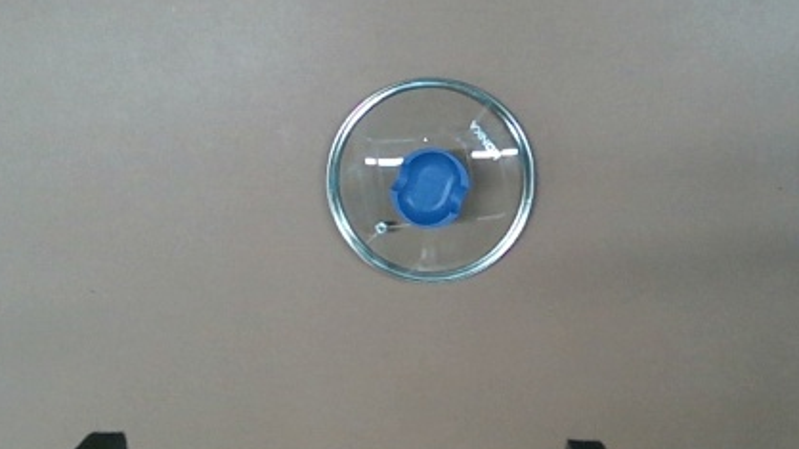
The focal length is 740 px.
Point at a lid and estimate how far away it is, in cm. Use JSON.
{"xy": [431, 182], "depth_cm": 57.3}
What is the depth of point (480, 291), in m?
0.638
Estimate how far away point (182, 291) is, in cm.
65.5
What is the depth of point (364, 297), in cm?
64.6
